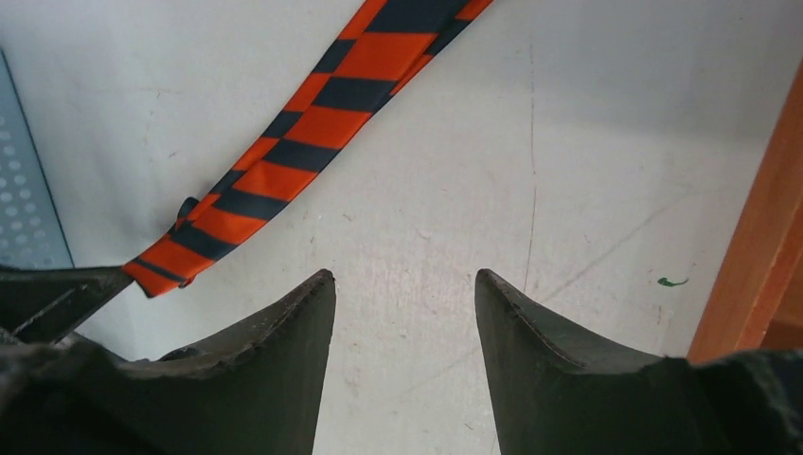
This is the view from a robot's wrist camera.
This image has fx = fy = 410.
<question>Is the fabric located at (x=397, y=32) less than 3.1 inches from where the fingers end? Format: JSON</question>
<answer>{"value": false}</answer>
